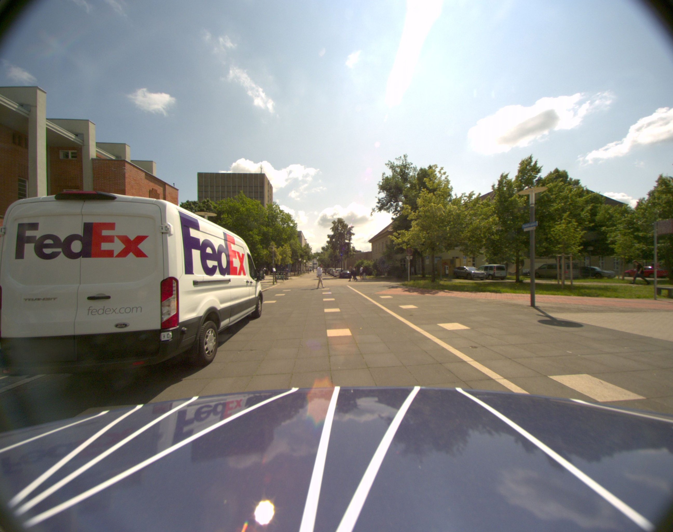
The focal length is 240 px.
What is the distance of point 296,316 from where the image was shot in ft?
26.9

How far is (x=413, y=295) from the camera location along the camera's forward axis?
1239 centimetres

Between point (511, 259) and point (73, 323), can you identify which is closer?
point (73, 323)

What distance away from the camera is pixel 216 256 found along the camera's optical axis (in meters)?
4.47

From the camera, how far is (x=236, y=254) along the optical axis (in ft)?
19.1

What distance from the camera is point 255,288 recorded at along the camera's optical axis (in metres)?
7.27

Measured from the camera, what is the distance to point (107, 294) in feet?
9.04

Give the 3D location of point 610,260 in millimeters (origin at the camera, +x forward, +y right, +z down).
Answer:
(44810, 51749, -1609)

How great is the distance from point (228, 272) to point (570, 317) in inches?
368

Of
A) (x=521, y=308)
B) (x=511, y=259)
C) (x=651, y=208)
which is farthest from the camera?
(x=511, y=259)

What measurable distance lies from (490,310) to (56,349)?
32.7ft

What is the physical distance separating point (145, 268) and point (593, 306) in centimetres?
1305

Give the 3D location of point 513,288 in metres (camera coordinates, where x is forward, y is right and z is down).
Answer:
(13.91, 10.36, 1.18)

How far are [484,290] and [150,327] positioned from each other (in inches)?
583

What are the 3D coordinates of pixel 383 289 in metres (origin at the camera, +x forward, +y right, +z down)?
(15.95, 3.05, 1.41)

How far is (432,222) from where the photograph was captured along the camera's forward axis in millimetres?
16429

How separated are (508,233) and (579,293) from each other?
298 inches

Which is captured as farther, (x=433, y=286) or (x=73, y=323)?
(x=433, y=286)

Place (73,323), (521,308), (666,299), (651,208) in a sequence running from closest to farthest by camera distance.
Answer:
(73,323), (521,308), (666,299), (651,208)

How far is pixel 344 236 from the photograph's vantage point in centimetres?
3662

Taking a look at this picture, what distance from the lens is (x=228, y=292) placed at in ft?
16.1

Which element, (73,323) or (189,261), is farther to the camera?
(189,261)

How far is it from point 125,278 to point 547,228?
868 inches
